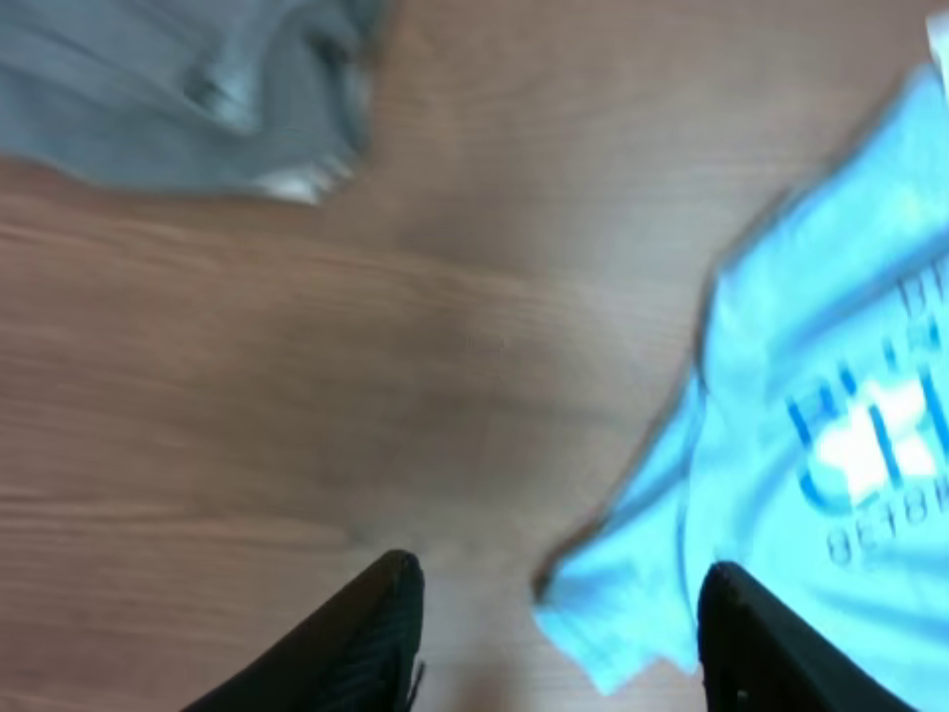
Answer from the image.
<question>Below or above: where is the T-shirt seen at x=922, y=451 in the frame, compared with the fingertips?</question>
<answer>above</answer>
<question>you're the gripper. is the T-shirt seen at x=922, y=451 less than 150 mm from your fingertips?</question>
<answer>no</answer>
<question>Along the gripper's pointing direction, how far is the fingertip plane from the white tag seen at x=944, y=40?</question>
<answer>0.326 m</answer>
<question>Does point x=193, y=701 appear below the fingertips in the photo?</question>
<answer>yes</answer>
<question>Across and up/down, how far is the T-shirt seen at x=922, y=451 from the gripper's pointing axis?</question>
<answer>0.213 m right / 0.146 m down</answer>
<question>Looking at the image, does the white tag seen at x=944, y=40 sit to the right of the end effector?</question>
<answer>yes</answer>
